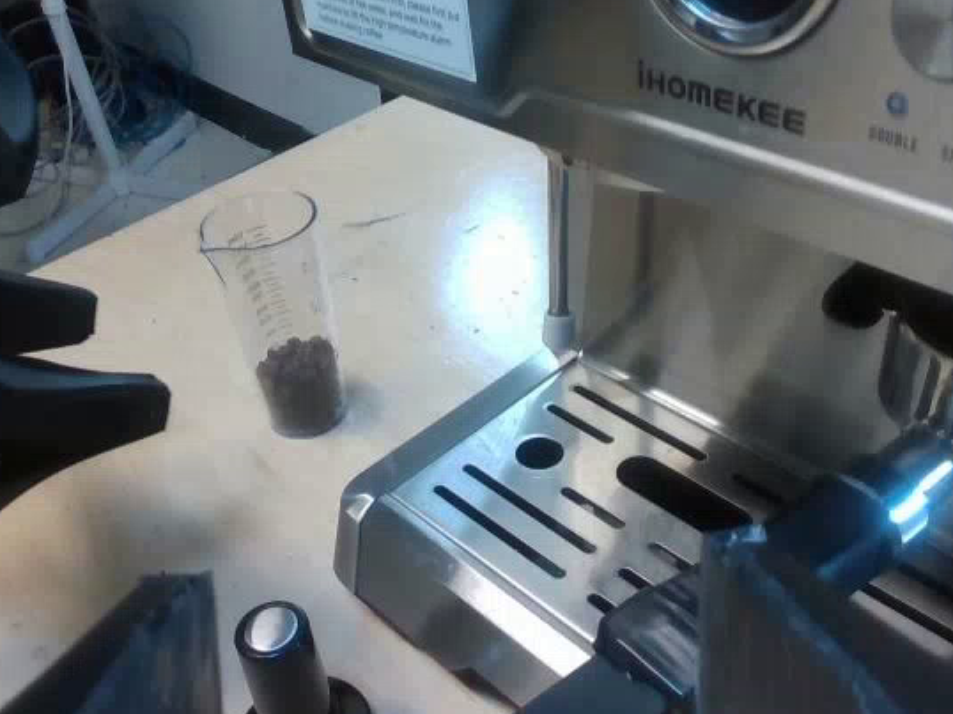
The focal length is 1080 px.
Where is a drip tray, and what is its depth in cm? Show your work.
Position in the image: (562, 493)
Edges: (397, 627), (681, 406)
Apparent size = sqrt((681 - 397)**2 + (627 - 406)**2) = 360 px
Real size ~ 14.2 cm
Distance = focal length * real size / apparent size = 1080 * 14.2 / 360 = 42.6 cm
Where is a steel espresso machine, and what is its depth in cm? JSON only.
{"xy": [810, 142], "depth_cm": 19.8}
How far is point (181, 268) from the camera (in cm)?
66.7
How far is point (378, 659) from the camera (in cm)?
42.3
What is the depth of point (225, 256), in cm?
46.3
